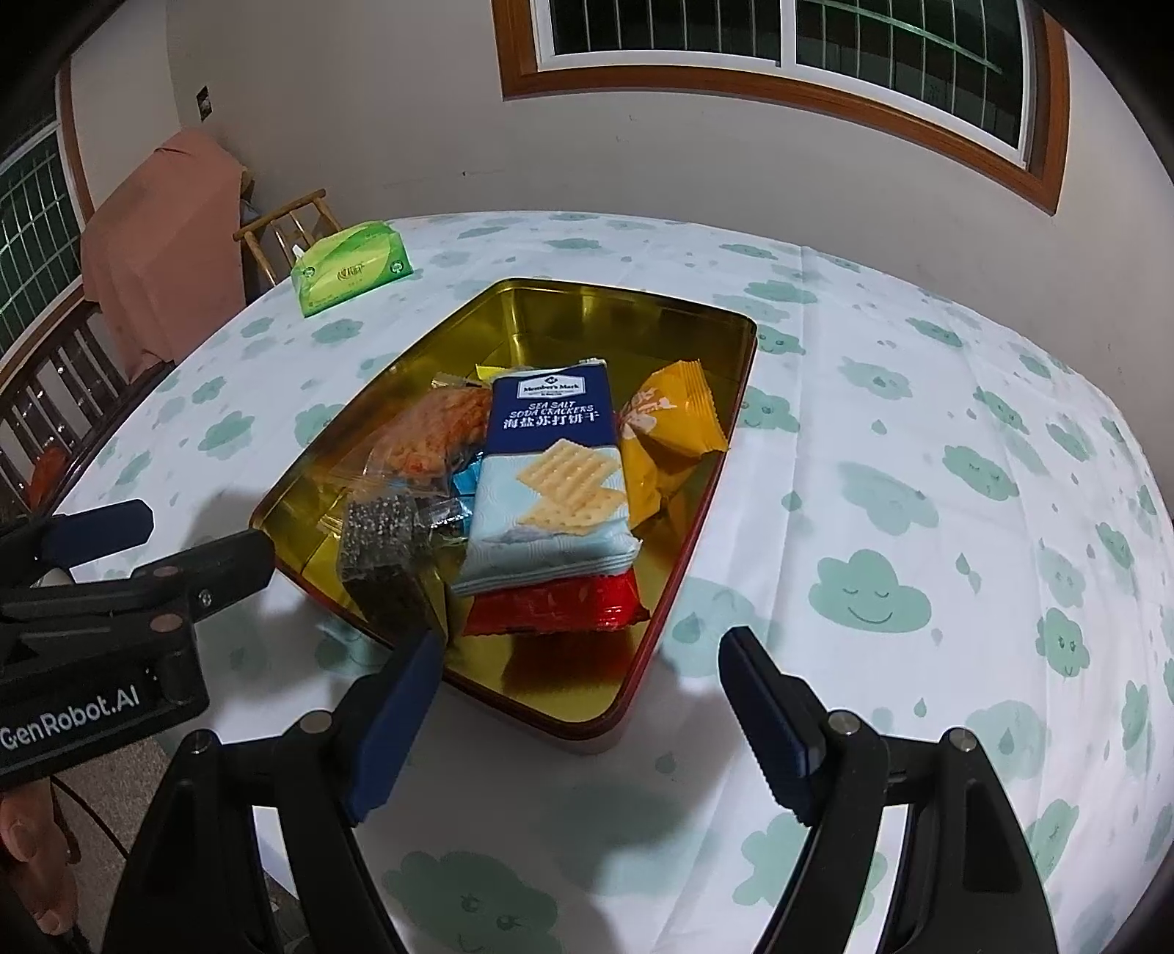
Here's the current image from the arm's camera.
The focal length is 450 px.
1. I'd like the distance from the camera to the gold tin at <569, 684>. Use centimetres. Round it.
It's 16 centimetres away.
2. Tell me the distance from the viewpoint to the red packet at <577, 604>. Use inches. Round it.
The camera is 6 inches from the red packet at <577, 604>.
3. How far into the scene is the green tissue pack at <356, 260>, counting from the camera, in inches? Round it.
Maybe 15 inches.
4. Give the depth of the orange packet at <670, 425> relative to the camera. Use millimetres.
About 175 millimetres.
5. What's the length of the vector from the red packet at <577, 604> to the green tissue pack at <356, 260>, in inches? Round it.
Straight line: 18 inches.
